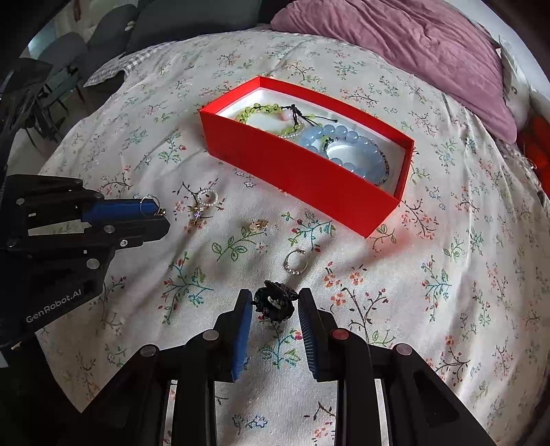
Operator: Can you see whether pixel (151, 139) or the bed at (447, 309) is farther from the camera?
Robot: Looks like pixel (151, 139).
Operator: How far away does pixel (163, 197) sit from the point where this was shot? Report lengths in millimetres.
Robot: Depth: 178 millimetres.
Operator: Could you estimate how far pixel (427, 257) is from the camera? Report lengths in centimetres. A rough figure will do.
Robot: Somewhere near 16 centimetres.
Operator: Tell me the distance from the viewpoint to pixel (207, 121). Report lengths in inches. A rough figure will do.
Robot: Close to 6 inches.
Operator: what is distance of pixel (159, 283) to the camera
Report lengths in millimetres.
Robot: It's roughly 145 millimetres from the lens.
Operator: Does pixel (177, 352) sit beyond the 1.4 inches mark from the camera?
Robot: Yes
